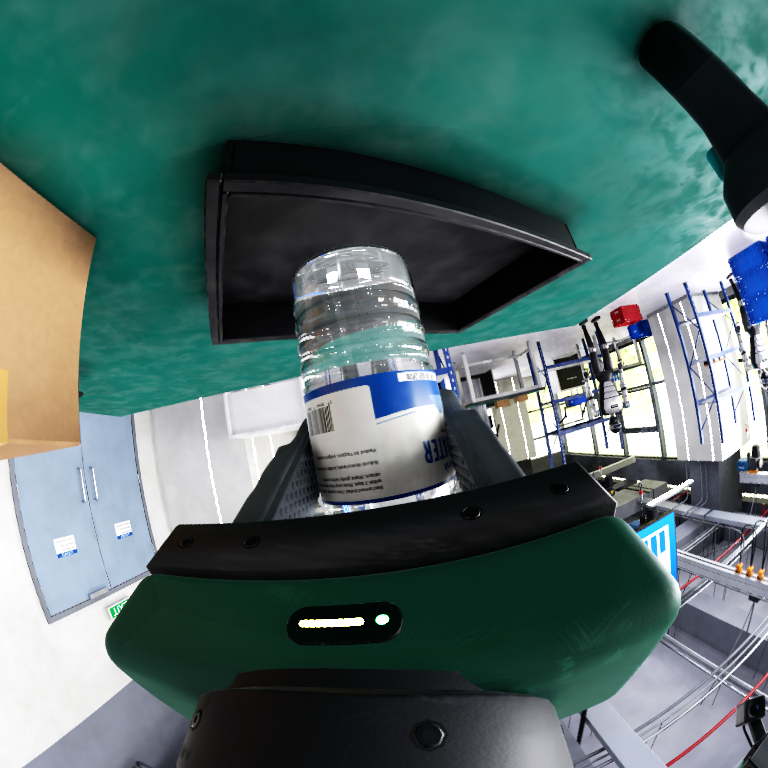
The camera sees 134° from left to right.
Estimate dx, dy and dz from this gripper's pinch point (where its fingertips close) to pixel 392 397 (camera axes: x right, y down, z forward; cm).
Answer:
(0.5, -1.6, -5.7)

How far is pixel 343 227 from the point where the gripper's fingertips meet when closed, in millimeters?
155

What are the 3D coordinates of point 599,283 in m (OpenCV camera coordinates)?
(0.363, -0.169, 0.455)

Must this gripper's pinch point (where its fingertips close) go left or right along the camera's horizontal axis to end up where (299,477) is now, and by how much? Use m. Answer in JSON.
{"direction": "left", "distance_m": 0.032}

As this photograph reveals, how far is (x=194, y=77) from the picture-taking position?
0.277 feet

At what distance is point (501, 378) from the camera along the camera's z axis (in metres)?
9.982

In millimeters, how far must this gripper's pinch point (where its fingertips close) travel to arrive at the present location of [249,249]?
173

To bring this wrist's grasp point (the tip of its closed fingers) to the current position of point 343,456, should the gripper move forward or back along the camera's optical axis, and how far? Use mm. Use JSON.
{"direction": "back", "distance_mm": 58}

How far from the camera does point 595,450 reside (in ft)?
28.816

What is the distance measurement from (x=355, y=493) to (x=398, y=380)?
0.048 meters

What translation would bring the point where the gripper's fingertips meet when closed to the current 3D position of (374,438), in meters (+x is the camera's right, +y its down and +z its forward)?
(-0.002, -0.001, -0.060)

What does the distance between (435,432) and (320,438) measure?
48 mm

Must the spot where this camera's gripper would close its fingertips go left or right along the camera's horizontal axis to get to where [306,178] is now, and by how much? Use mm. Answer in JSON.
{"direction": "left", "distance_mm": 36}

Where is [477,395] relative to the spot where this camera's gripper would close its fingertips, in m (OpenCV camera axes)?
(1.891, 0.211, 6.288)

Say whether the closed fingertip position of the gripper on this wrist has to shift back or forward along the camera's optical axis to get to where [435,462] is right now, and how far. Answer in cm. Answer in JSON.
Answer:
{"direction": "back", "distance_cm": 5.4}

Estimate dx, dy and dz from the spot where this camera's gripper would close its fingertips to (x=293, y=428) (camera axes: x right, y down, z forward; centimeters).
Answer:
(-83.8, 39.1, 277.4)

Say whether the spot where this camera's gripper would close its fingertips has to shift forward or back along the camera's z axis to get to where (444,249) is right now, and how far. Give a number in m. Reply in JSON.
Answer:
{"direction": "forward", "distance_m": 0.112}

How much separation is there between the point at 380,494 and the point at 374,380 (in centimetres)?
4.4

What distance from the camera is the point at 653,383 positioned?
5.915m

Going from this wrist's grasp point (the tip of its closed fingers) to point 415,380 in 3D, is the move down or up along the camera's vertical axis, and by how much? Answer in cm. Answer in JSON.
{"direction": "up", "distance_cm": 2.3}
